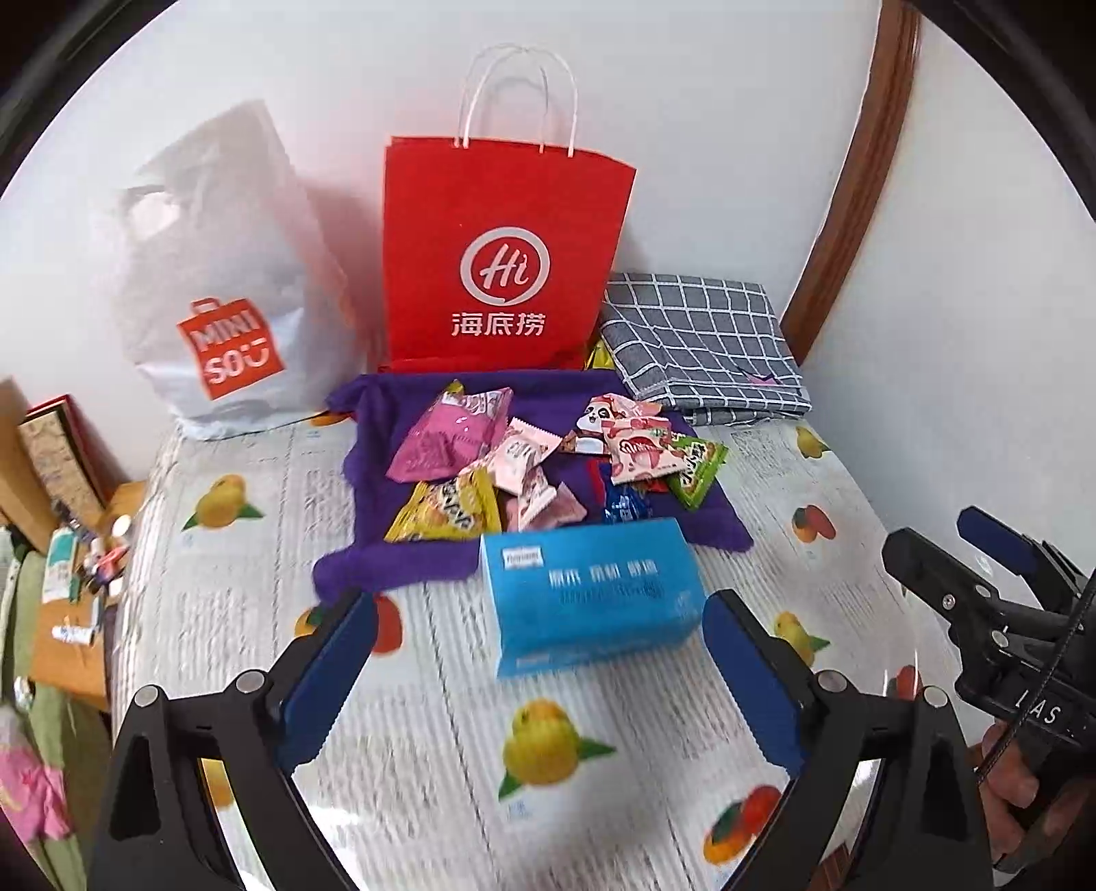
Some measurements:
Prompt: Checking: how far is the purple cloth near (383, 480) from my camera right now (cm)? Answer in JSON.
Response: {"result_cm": 34.6}

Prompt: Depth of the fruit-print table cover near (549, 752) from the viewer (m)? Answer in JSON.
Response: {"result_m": 0.239}

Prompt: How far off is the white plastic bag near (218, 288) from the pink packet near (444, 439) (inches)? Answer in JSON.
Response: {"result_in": 9.4}

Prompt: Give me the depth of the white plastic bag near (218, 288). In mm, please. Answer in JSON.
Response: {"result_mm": 240}

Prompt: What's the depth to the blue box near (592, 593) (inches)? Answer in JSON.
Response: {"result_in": 10.4}

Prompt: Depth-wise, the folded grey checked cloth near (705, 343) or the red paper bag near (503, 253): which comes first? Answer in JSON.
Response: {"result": "red paper bag"}

